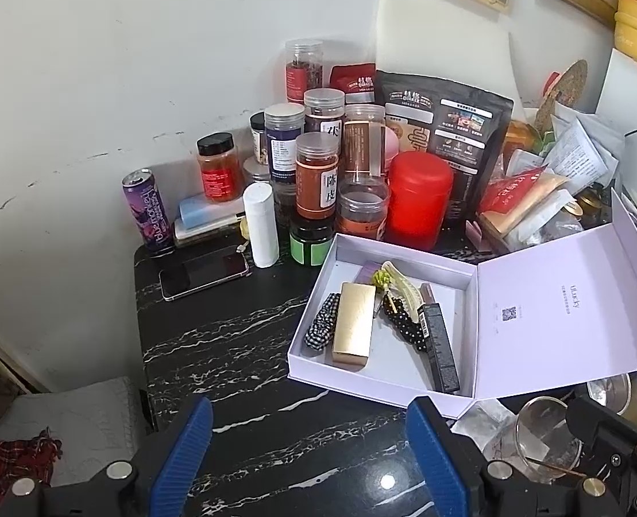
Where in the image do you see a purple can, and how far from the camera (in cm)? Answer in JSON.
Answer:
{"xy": [146, 209], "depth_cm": 52.9}

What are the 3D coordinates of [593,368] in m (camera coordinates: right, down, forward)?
(0.276, 0.097, 0.260)

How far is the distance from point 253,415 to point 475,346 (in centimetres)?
28.5

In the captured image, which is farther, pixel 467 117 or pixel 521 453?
pixel 467 117

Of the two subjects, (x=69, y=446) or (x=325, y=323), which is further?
(x=69, y=446)

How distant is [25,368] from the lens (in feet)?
2.114

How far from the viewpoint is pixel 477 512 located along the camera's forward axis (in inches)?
2.29

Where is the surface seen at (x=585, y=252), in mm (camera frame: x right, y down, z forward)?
(343, -21, 359)

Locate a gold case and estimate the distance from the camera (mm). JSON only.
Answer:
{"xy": [355, 325], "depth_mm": 425}

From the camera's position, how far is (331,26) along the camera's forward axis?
501 mm

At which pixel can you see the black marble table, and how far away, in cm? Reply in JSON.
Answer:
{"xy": [284, 470], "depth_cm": 33.6}

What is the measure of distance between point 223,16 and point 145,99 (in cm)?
17.5

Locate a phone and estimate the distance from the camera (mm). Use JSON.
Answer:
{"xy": [204, 273], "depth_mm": 543}

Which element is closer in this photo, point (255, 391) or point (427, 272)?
point (255, 391)

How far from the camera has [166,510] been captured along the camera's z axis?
0.064 meters

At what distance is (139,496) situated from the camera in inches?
2.38

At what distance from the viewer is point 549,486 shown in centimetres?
6.2

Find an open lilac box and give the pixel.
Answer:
(307, 361)

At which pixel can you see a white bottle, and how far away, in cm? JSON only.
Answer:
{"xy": [261, 223], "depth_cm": 49.8}

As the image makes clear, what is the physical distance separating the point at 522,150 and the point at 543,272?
1.211 ft

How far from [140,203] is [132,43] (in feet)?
0.864

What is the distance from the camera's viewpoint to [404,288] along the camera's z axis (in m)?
0.496

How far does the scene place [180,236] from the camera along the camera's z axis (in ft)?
1.899
